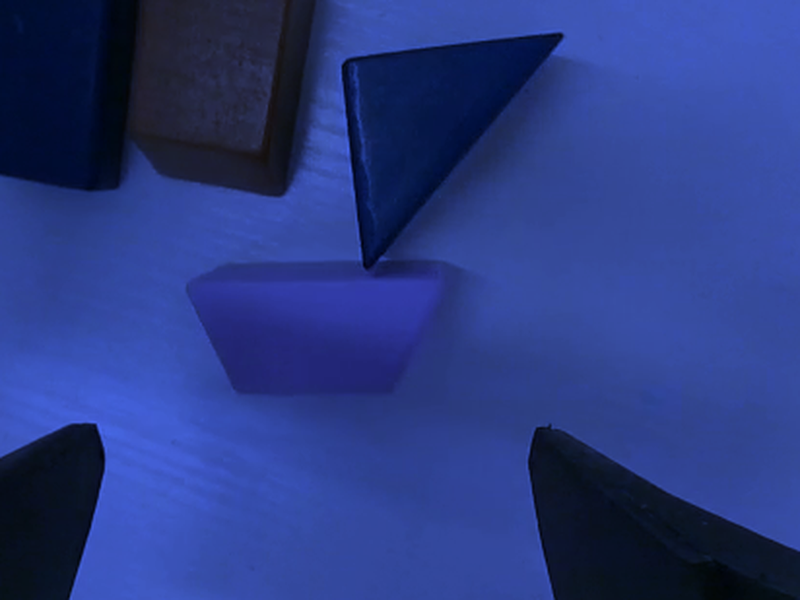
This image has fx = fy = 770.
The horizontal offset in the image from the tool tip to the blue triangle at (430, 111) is 2.2 cm right.
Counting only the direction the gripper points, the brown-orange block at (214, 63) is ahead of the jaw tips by 5.7 cm.
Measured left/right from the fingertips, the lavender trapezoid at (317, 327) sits 0.1 cm right.
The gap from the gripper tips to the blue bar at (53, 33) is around 10.3 cm.
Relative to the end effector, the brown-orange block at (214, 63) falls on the left.
